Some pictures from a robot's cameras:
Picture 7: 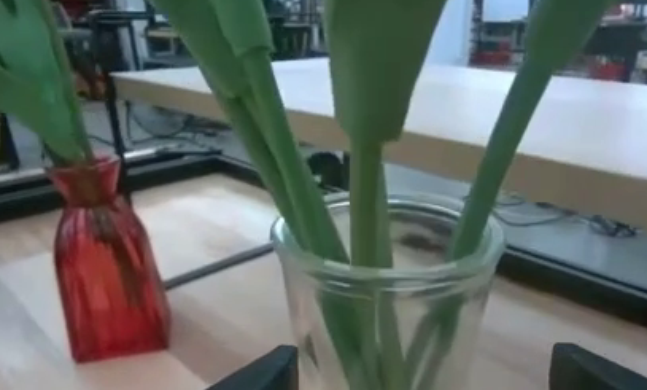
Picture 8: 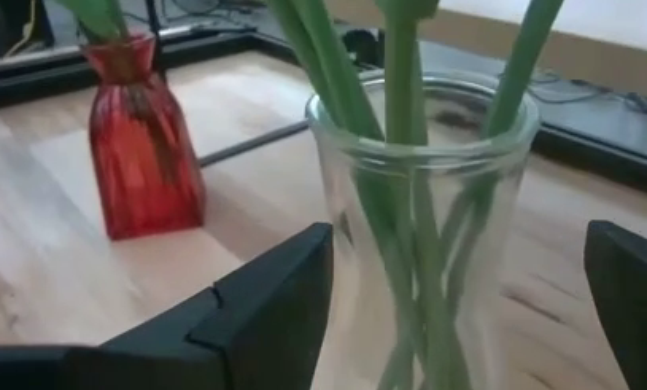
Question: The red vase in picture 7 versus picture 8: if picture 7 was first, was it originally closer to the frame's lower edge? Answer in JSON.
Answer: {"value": "yes"}

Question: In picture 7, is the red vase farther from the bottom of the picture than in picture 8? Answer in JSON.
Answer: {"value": "no"}

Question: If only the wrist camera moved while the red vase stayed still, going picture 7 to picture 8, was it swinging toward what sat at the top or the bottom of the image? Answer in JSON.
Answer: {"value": "the bottom"}

